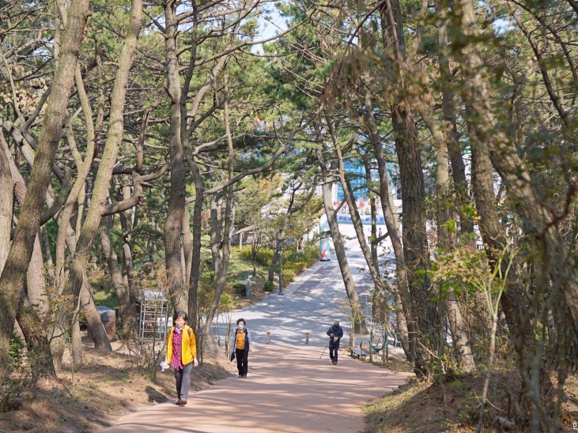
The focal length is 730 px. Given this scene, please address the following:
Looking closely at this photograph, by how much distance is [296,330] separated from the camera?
38061 millimetres

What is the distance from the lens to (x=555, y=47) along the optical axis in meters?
18.0

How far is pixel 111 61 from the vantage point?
62.0ft

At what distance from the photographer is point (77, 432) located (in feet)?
29.2

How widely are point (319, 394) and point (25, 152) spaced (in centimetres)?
789

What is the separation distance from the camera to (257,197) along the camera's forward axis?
46.3m

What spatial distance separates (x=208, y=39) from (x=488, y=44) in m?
19.0

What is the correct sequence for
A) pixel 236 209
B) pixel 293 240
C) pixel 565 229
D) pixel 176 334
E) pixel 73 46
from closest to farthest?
pixel 565 229 → pixel 73 46 → pixel 176 334 → pixel 236 209 → pixel 293 240

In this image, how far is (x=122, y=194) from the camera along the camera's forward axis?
90.5 feet

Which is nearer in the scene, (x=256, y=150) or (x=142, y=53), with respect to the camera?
(x=142, y=53)

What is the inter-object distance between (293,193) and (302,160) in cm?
891

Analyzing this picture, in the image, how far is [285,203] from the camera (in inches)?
1902

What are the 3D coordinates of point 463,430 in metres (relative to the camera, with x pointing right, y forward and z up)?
(1.85, 7.72, -2.26)

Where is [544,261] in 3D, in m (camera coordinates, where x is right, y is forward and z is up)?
(1.44, 4.10, -0.25)

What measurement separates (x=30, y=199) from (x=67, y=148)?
1082 centimetres

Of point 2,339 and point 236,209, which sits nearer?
point 2,339

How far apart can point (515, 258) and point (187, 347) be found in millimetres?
6265

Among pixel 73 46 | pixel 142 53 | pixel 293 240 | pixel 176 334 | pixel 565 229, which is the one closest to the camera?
pixel 565 229

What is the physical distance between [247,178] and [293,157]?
17.5 meters

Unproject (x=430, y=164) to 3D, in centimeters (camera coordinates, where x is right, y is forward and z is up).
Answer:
(376, 1935, 137)

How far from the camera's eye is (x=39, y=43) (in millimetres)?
18489

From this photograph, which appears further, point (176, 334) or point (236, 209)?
point (236, 209)

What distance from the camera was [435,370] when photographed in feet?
29.6
